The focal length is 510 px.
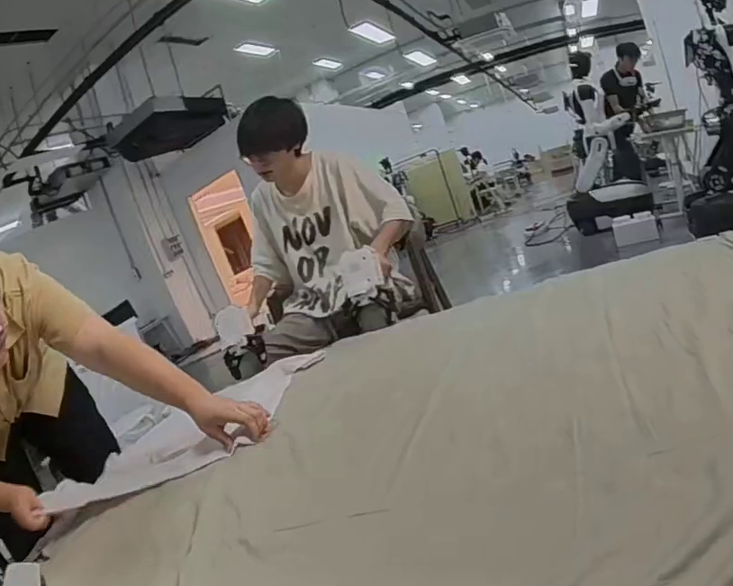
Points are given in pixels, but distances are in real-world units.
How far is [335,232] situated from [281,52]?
23.074ft

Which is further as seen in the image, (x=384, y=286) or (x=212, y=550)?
(x=384, y=286)

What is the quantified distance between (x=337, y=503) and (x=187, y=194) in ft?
26.913

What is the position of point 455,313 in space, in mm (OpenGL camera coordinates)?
(194, -45, -1130)

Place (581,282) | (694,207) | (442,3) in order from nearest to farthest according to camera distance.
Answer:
1. (581,282)
2. (694,207)
3. (442,3)

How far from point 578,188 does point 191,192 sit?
5.994 meters

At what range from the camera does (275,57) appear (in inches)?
302.95

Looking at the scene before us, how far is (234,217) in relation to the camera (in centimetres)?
801.8

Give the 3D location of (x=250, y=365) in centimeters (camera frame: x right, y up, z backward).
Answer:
(-36.2, -20.6, -159.3)

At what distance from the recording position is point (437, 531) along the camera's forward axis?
16.40 inches

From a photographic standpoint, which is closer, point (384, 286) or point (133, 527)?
point (133, 527)

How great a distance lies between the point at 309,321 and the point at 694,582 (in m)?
1.555

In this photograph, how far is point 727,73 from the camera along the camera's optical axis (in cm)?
204.7

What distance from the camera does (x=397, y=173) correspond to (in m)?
7.564

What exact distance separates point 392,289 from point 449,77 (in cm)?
691.8

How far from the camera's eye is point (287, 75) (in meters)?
7.786

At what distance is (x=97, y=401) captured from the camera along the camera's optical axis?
8.795 ft

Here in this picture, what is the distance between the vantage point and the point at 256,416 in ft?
2.991

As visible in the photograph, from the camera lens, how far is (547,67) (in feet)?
22.428

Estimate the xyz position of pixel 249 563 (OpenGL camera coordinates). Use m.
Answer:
(-0.144, -0.278, -0.508)

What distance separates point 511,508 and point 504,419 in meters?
0.170

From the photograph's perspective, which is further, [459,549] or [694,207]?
[694,207]

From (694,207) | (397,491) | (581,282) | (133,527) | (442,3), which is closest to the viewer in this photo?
(397,491)
